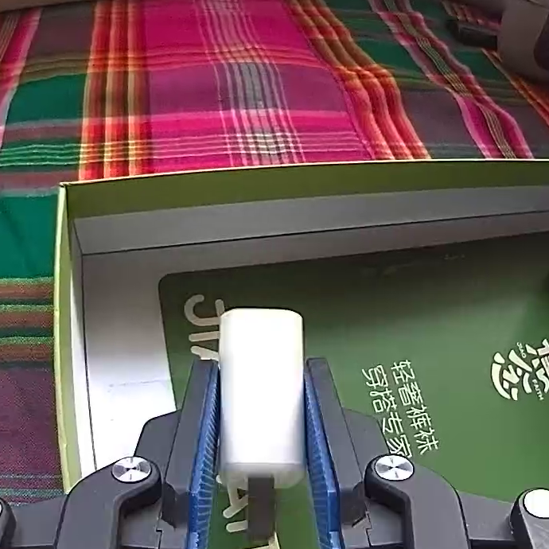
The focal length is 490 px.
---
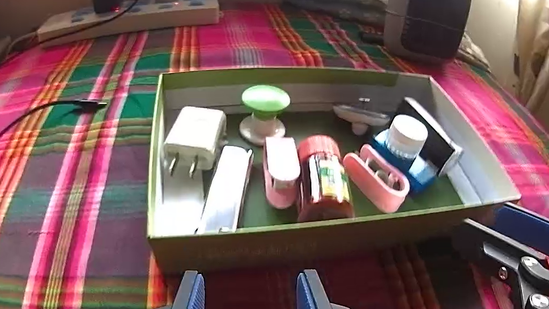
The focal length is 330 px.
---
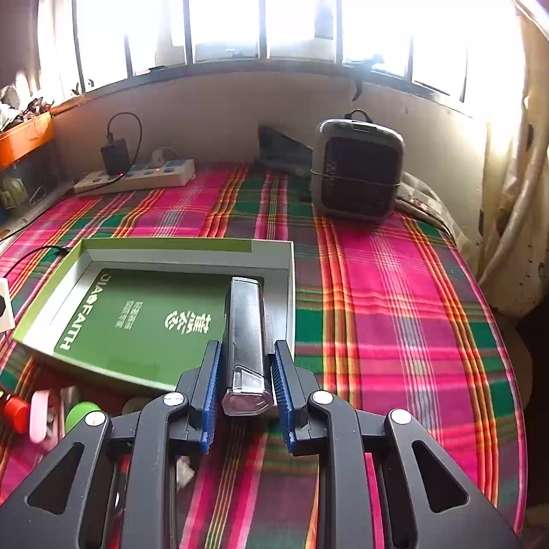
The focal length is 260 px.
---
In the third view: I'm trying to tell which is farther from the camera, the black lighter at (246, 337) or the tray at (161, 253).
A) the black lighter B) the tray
B
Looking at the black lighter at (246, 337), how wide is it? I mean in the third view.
1.8 cm.
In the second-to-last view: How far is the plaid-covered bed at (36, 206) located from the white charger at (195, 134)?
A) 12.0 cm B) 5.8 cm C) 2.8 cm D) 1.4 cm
A
